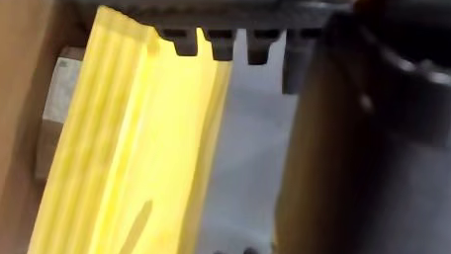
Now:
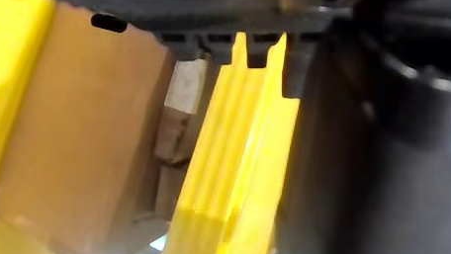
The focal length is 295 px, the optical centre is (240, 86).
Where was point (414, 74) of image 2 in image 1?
on the gripper
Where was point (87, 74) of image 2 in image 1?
out of view
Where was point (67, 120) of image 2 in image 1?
out of view
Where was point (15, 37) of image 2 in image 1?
out of view
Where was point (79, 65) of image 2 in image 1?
out of view
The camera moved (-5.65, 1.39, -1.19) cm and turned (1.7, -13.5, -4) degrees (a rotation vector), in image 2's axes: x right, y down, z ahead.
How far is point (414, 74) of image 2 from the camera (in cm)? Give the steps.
In image 1: it moves with the camera, so can't triangulate
Depth ≈ 4.1 cm
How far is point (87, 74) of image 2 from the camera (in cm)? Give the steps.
In image 1: out of view, so can't triangulate
Depth ≈ 56.2 cm
